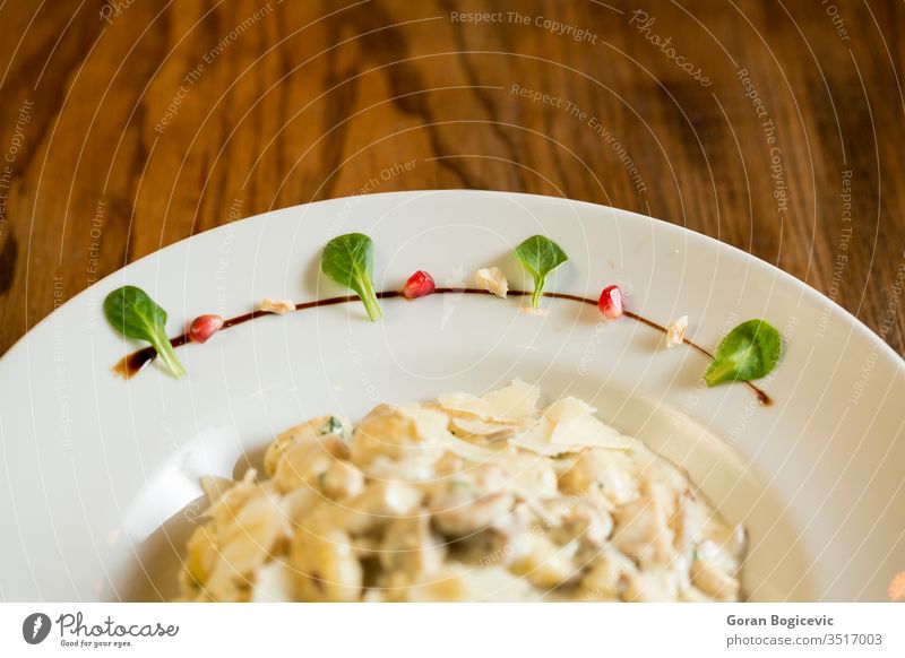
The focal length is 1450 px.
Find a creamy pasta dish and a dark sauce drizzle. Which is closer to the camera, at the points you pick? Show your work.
Creamy pasta dish: pixel (460, 512), depth ~ 39.8 cm
Dark sauce drizzle: pixel (149, 352), depth ~ 44.6 cm
Depths: 39.8 < 44.6
Closer: creamy pasta dish
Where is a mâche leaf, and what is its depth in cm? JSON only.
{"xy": [141, 322], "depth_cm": 44.3}
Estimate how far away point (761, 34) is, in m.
0.564
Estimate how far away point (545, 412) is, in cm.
43.5
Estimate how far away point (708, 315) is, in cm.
44.6
